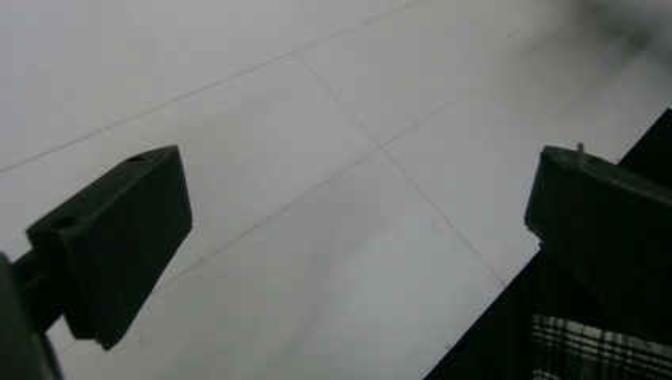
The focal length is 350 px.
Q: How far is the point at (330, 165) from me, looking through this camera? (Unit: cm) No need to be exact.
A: The point at (330, 165) is at a depth of 20cm.
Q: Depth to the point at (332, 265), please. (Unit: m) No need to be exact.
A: The estimated depth of the point at (332, 265) from the camera is 0.18m.
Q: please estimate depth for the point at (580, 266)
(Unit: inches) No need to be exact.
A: The range from the camera to the point at (580, 266) is 3in.
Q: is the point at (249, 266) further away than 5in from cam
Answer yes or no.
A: yes
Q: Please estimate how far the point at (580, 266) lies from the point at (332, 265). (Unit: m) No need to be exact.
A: In the real scene, the point at (580, 266) and the point at (332, 265) are separated by 0.12m, point to point.
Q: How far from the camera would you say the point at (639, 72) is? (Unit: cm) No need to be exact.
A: From the lens, the point at (639, 72) is about 31cm away.
